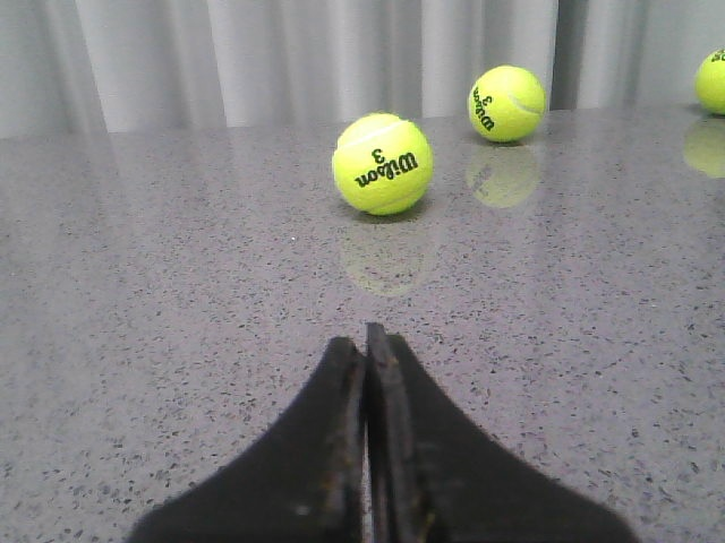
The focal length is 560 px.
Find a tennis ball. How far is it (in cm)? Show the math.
Pixel: (383, 155)
Edges: (365, 210), (399, 118)
Apparent size = √((399 − 365)² + (210 − 118)²) = 98 px
Actual size ≈ 6.0 cm
Distance from the camera = focal length × actual size ÷ apparent size = 560 × 6.0 ÷ 98 = 34.3 cm
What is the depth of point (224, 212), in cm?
39.5
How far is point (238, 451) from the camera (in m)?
0.195
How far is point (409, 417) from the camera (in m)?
0.079
